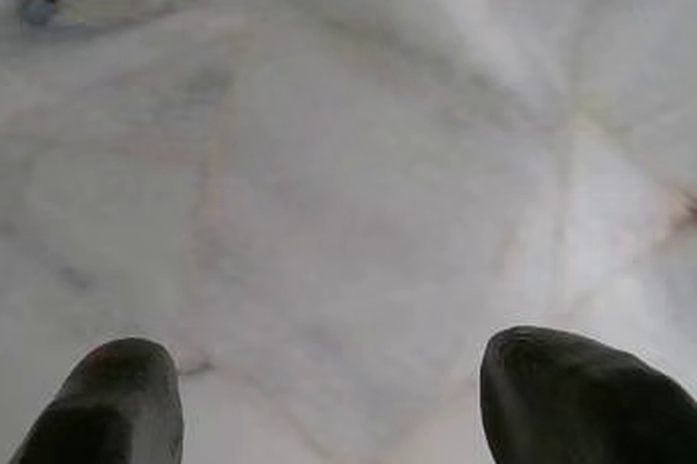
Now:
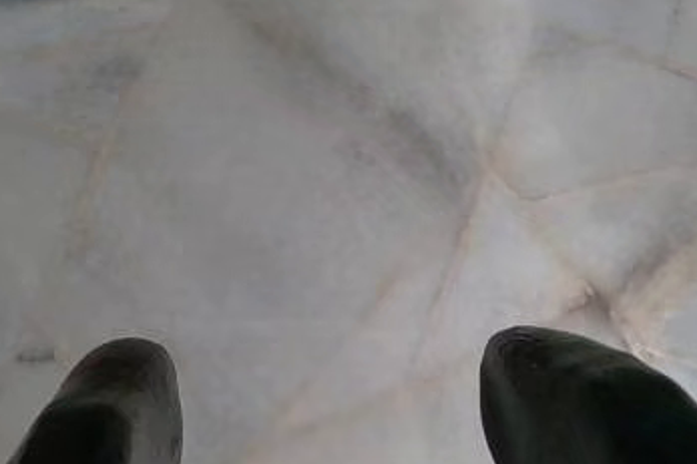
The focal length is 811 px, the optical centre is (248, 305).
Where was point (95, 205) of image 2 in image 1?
[216, 213]
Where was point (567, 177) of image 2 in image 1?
[646, 107]
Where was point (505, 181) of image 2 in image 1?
[592, 121]
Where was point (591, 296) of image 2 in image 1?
[695, 209]
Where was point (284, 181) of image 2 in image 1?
[390, 158]
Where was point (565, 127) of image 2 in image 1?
[633, 62]
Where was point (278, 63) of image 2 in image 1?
[357, 50]
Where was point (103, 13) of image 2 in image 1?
[181, 32]
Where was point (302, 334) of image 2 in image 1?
[442, 296]
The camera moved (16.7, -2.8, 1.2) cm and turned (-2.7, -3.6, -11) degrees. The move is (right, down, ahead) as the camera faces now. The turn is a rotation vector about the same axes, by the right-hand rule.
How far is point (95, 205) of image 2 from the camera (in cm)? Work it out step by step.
Match in image 1: (216, 213)
Lens distortion: small
Corrected for the turn = (216, 213) rotated by (2.7, 3.6, 11) degrees = (289, 175)
Shift in x = 289 - 95 = 194 px
Pixels from centre = 289 - 248 = 41 px
Depth = (focal length × move right - pixels from centre × move ahead) / shift = (811 × 16.7 - 41 × 1.2) / 194 = (13543.7 - 49.2) / 194 = 13494.5 / 194 = 69.6 cm
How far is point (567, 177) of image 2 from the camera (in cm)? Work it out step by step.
Match in image 1: (646, 107)
Lens distortion: small
Corrected for the turn = (646, 107) rotated by (2.7, 3.6, 11) degrees = (752, 147)
Shift in x = 752 - 567 = 185 px
Pixels from centre = 752 - 248 = 504 px
Depth = (focal length × move right - pixels from centre × move ahead) / shift = (811 × 16.7 - 504 × 1.2) / 185 = (13543.7 - 604.8) / 185 = 12938.9 / 185 = 69.9 cm
